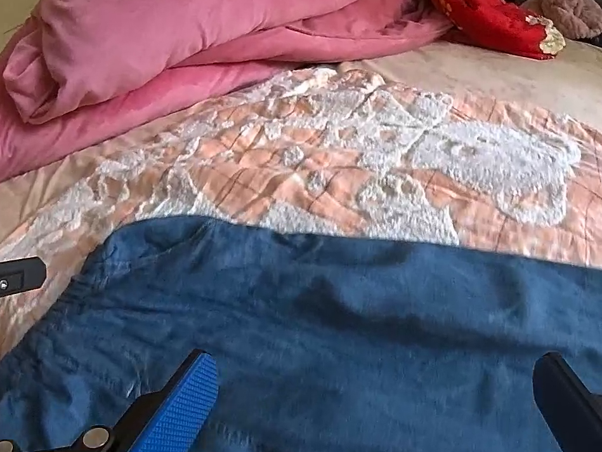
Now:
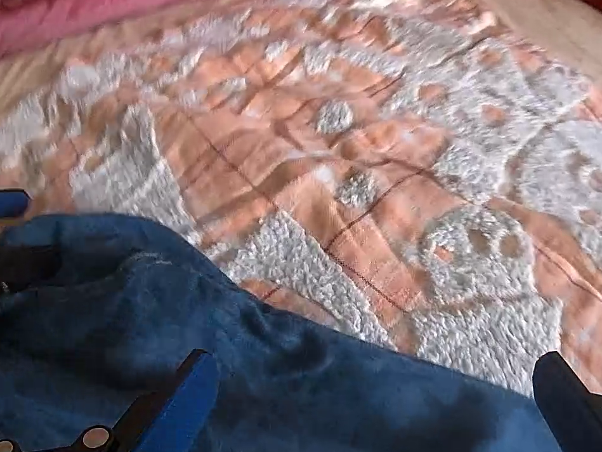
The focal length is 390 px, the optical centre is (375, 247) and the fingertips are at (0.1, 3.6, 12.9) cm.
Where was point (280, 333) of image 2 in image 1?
[294, 238]
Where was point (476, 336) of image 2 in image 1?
[399, 229]
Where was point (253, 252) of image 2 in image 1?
[268, 221]
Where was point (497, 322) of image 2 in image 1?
[409, 221]
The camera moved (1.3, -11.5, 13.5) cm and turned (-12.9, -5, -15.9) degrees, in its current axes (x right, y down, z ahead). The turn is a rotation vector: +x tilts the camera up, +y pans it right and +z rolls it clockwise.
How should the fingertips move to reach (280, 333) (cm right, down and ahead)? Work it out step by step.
Same point in image 1: (294, 238)
Lens distortion: small
Corrected for the turn = (294, 238) rotated by (12.9, 5, 15.9) degrees = (344, 132)
Shift in y = 132 - 333 = -201 px
Pixels from centre = 132 - 247 = -115 px
Depth = (focal length * move down - pixels from centre * move ahead) / shift = (390 * (-11.5) - (-115) * 13.5) / (-201) = (-4485 - (-1552.5)) / (-201) = -2932.5 / (-201) = 14.6 cm
Right of the camera ≈ -3.7 cm
Down from the camera ≈ 3.4 cm
From the fingertips = (right, down, depth) - fingertips = (-3.7, 3.4, 14.6) - (0.1, 3.6, 12.9) = (-3.8, -0.2, 1.7) cm
Between the fingers? no
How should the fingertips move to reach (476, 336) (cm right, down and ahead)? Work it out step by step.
Same point in image 1: (399, 229)
Lens distortion: small
Corrected for the turn = (399, 229) rotated by (12.9, 5, 15.9) degrees = (451, 152)
Shift in y = 152 - 336 = -184 px
Pixels from centre = 152 - 247 = -95 px
Depth = (focal length * move down - pixels from centre * move ahead) / shift = (390 * (-11.5) - (-95) * 13.5) / (-184) = (-4485 - (-1282.5)) / (-184) = -3202.5 / (-184) = 17.4 cm
Right of the camera ≈ 4.7 cm
Down from the camera ≈ 4.1 cm
From the fingertips = (right, down, depth) - fingertips = (4.7, 4.1, 17.4) - (0.1, 3.6, 12.9) = (4.6, 0.5, 4.5) cm
Between the fingers? no
